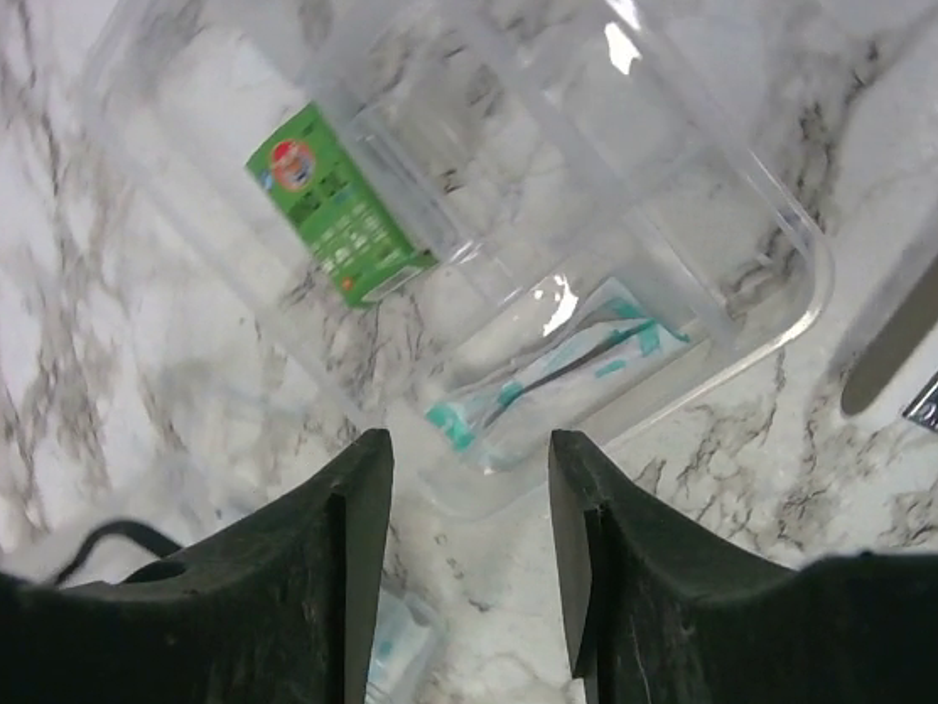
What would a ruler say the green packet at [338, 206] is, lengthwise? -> about 6.1 cm
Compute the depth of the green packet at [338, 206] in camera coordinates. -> about 20.7 cm
